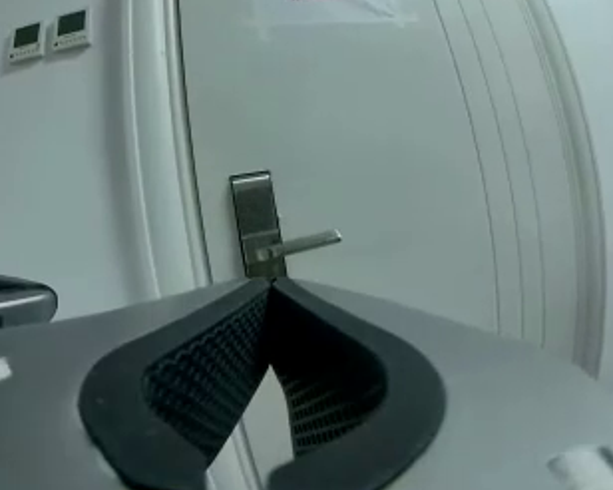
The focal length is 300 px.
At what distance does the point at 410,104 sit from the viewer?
0.519m

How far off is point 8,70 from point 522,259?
1165 millimetres

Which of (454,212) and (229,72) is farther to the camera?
(454,212)

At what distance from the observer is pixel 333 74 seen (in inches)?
18.91

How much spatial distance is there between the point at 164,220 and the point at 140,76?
251 millimetres

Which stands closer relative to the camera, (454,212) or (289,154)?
(289,154)

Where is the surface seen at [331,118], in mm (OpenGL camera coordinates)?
(47, 218, -495)

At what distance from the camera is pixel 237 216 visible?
1.604 ft

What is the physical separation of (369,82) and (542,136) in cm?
46.5

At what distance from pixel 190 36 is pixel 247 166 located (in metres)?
0.264

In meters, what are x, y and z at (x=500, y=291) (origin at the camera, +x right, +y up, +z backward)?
(0.419, -0.123, -0.631)

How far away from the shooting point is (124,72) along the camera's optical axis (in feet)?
1.294

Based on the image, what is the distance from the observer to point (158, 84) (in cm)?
42.0

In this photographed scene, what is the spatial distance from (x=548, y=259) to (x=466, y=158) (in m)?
0.348

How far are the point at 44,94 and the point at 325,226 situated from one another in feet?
1.902

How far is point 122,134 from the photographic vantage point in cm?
43.3

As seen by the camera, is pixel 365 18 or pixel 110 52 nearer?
pixel 110 52

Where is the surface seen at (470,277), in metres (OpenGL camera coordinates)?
(0.334, -0.081, -0.607)

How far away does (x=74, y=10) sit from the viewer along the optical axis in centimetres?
35.8

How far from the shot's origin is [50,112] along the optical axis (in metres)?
0.398

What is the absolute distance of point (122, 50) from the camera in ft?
1.271
